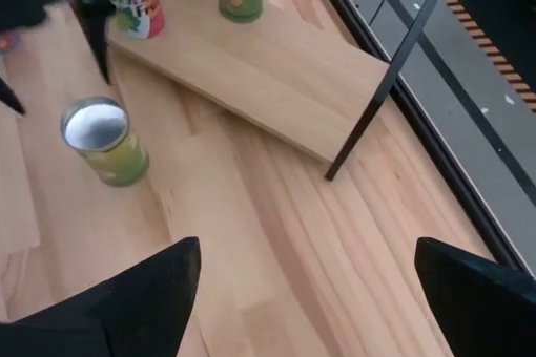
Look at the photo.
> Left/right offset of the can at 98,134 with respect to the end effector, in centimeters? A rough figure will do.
20 to the left
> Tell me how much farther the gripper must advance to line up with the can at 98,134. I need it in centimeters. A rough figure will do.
26
